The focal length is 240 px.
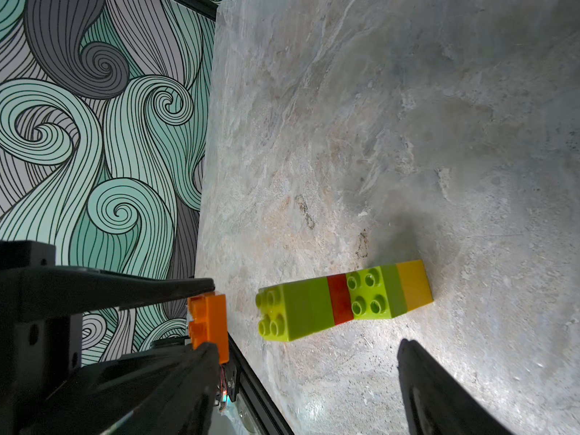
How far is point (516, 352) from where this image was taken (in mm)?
142

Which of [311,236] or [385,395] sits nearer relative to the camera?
[385,395]

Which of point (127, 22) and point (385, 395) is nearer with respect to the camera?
point (385, 395)

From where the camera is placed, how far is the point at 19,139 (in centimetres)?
54.8

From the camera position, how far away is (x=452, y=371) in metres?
0.171

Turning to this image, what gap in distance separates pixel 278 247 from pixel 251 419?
0.283 metres

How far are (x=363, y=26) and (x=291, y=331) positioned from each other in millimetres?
265

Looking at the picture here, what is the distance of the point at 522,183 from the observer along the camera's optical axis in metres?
0.140

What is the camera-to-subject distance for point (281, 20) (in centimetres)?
34.9

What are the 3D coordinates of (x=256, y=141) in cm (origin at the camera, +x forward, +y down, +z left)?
(40.5, -11.6, 5.4)

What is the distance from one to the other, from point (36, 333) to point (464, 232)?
25.0cm

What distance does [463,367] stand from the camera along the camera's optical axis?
0.543ft

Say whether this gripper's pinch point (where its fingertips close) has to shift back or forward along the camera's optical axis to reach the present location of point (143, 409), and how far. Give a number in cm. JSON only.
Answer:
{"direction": "back", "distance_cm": 2.9}

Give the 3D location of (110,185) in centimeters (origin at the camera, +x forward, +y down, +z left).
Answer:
(64.3, -7.5, 45.2)

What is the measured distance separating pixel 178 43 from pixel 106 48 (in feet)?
0.546

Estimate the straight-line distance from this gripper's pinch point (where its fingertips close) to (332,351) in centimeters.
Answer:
19.8

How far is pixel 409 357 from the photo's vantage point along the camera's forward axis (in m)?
0.089

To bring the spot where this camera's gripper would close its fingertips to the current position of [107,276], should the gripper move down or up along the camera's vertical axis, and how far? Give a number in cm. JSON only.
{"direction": "up", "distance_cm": 2.2}

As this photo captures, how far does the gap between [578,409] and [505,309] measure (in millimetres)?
52

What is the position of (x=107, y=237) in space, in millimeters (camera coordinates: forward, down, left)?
(658, 48, 468)

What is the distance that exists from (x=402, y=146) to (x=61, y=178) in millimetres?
733

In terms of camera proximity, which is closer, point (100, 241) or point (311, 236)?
point (311, 236)

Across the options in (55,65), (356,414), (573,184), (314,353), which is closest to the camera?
(573,184)

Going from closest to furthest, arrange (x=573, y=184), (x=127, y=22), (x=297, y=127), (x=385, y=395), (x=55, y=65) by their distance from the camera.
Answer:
(x=573, y=184)
(x=385, y=395)
(x=297, y=127)
(x=55, y=65)
(x=127, y=22)

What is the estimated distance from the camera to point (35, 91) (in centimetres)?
54.9

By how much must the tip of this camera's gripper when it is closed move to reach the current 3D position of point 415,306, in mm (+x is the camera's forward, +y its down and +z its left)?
(71, 8, -82)

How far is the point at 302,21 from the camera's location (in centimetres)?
31.3
